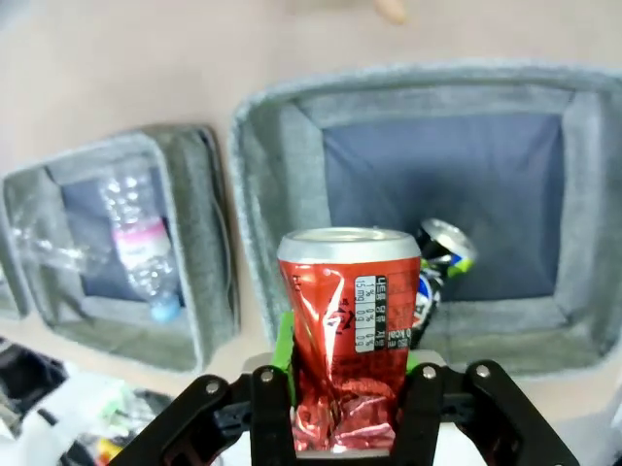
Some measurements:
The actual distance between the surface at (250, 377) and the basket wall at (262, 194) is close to 15.8cm.
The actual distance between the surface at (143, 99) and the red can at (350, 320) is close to 32.8cm.
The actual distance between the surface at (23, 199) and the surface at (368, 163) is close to 41.5cm.
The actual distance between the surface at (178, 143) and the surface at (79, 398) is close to 69.8cm.
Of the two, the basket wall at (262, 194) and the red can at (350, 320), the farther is the basket wall.
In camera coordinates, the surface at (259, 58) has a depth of 28.0cm.
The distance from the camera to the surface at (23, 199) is 34.6cm.
